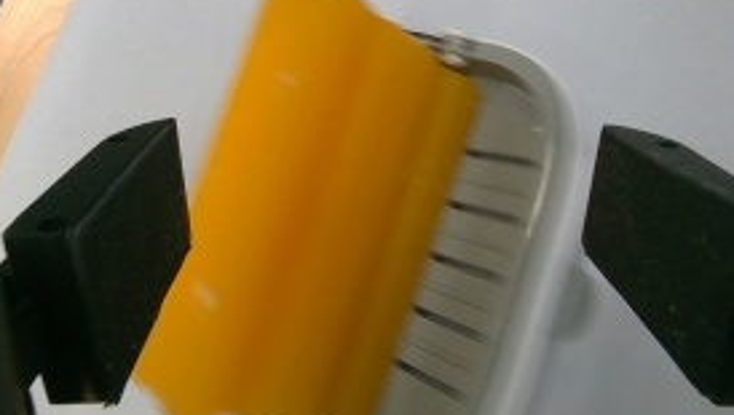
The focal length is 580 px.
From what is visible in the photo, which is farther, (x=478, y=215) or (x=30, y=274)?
(x=478, y=215)

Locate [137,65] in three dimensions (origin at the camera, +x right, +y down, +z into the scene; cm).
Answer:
(-10.2, -6.3, 25.2)

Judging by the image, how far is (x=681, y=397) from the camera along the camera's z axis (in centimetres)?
19.1

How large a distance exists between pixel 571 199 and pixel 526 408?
7.3cm

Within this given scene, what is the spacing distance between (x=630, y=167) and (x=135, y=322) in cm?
8.2

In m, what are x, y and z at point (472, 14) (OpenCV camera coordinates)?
(0.041, -0.075, 0.222)

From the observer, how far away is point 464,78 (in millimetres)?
189

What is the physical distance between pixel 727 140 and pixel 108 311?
7.89 inches

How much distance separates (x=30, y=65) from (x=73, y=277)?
10.57 inches

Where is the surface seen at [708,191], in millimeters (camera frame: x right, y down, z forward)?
(47, -2, 81)

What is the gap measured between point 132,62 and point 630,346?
22.8 centimetres

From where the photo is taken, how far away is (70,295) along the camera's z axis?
0.237 ft

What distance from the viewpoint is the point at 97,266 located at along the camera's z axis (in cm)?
7.4

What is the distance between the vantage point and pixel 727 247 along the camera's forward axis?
0.257 ft

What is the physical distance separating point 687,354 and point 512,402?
12.3cm

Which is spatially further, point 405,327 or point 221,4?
point 221,4

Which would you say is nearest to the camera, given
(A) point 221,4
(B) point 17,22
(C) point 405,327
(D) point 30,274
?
(D) point 30,274

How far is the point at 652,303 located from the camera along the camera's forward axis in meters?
0.10

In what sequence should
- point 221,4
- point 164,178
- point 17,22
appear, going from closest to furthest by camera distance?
point 164,178
point 221,4
point 17,22

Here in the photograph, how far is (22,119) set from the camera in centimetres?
26.0

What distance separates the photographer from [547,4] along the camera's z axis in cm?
21.6

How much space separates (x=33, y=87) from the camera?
28.5 centimetres

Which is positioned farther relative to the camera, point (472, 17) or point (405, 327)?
point (472, 17)
